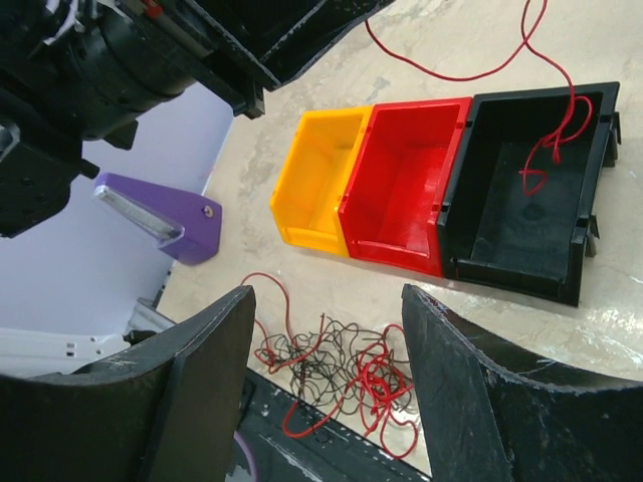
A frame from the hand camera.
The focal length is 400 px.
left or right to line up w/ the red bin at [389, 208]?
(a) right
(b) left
a
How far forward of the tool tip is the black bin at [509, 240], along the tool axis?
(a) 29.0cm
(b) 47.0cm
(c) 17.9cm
c
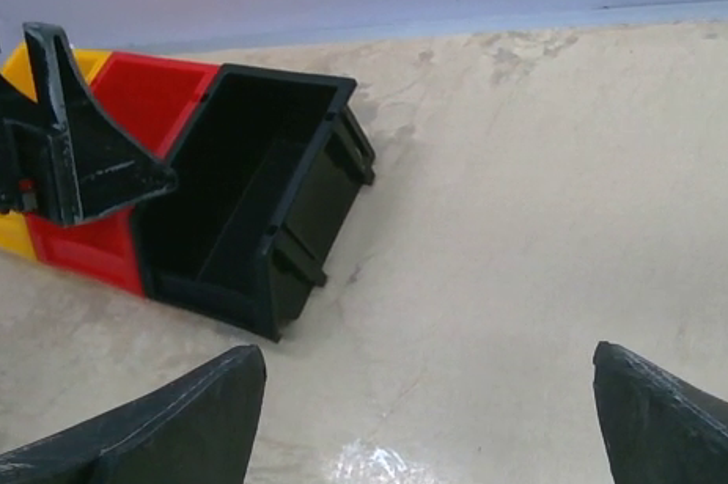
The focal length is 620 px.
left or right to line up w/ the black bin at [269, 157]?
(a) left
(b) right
a
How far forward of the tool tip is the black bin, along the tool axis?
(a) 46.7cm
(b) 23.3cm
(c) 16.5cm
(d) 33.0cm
d
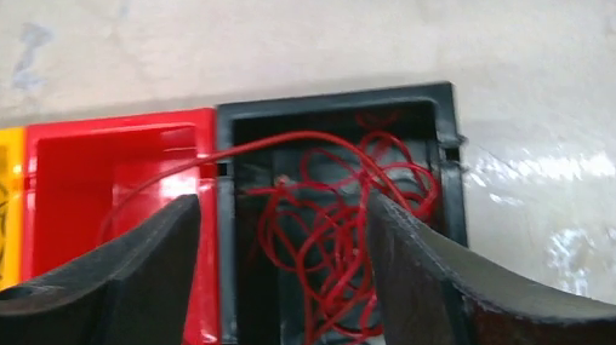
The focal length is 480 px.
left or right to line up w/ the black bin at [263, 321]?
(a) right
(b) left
b
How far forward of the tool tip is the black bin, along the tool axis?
1.4cm.
